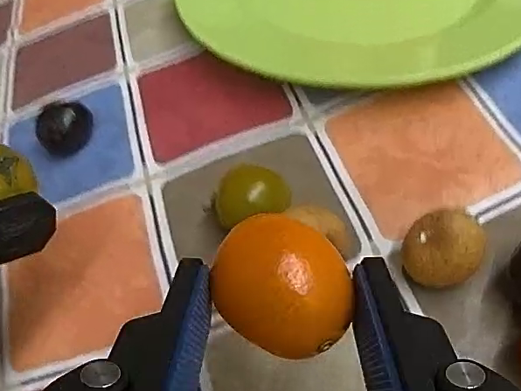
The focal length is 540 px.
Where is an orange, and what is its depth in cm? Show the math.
Location: (280, 281)
Endpoints: (218, 248), (348, 324)
Apparent size = √((348 - 218)² + (324 - 248)²) = 151 px
True size ≈ 3.2 cm
Distance = focal length · true size / apparent size = 540 · 3.2 / 151 = 11.4 cm
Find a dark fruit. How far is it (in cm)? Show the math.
Location: (65, 122)
Endpoints: (64, 101), (64, 157)
Apparent size = 157 - 101 = 56 px
True size ≈ 2.6 cm
Distance = focal length · true size / apparent size = 540 · 2.6 / 56 = 25.1 cm
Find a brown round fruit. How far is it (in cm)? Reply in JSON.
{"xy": [445, 245], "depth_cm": 16.4}
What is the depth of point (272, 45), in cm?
25.2
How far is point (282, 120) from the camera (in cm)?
24.1
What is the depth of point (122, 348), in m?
0.082
